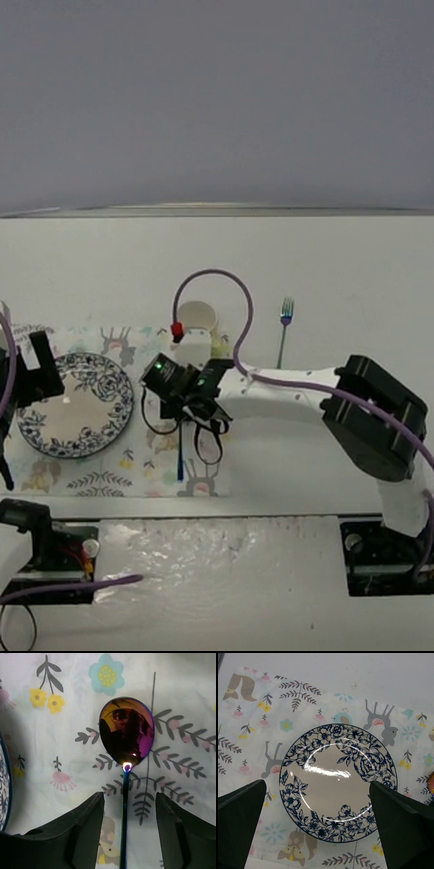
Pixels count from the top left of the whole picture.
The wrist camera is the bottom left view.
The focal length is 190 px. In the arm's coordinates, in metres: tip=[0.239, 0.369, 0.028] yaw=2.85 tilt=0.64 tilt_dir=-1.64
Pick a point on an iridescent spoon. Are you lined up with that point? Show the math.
Iridescent spoon: at (126, 731)
Going straight down, the gripper lands at: (131, 793)
Gap right in the image ≈ 0.001 m
Gap up in the image ≈ 0.050 m
Image right, in the arm's axes = (cos(yaw), sin(yaw)) = (cos(2.85), sin(2.85)) = (-0.958, 0.287)
Image up, in the arm's axes = (-sin(yaw), cos(yaw)) = (-0.287, -0.958)
Move = gap right · image right + gap up · image up = 0.001 · (-0.958, 0.287) + 0.050 · (-0.287, -0.958) = (-0.015, -0.048) m
Goal = tip + move = (0.239, 0.369) + (-0.015, -0.048) = (0.224, 0.321) m
Length of the move = √((-0.015)² + (-0.048)²) = 0.050 m
Lined up (within 0.02 m)? 0.050 ≥ 0.02, so no
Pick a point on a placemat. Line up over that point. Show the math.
Placemat: at (204, 770)
Going straight down, the gripper lands at: (131, 793)
Gap right in the image ≈ 0.057 m
Gap up in the image ≈ 0.020 m
Image right, in the arm's axes = (cos(yaw), sin(yaw)) = (cos(2.85), sin(2.85)) = (-0.958, 0.287)
Image up, in the arm's axes = (-sin(yaw), cos(yaw)) = (-0.287, -0.958)
Move = gap right · image right + gap up · image up = 0.057 · (-0.958, 0.287) + 0.020 · (-0.287, -0.958) = (-0.060, -0.003) m
Goal = tip + move = (0.239, 0.369) + (-0.060, -0.003) = (0.179, 0.366) m
Length of the move = √((-0.060)² + (-0.003)²) = 0.060 m
Already lined up (within 0.02 m)? 0.060 ≥ 0.02, so no
